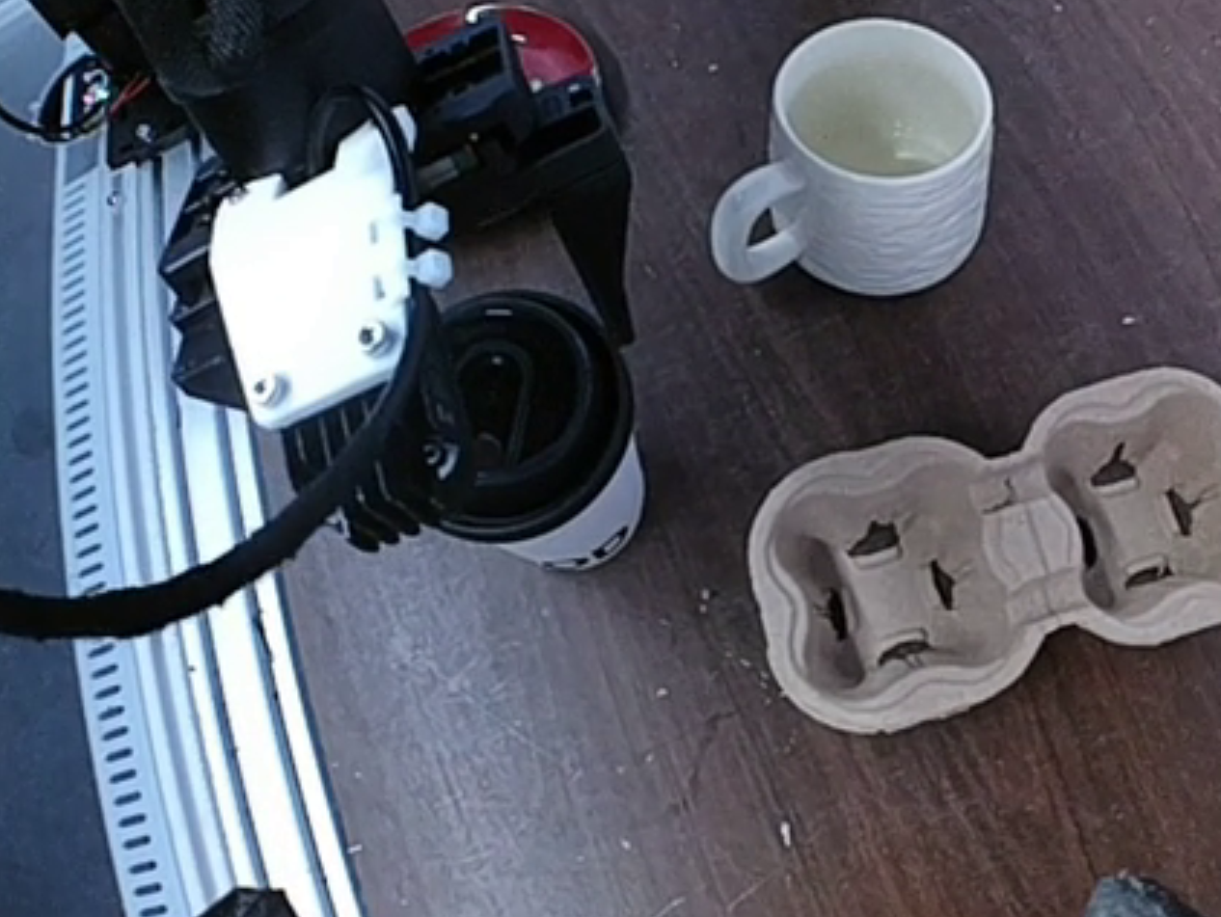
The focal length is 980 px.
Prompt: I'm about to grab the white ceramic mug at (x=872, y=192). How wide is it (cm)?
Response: 9.0cm

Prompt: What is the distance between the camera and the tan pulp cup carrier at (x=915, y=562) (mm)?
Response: 394mm

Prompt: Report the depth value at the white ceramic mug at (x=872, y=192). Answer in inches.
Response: 14.6in

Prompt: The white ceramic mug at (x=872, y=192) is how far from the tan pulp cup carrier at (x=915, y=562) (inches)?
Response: 5.9in

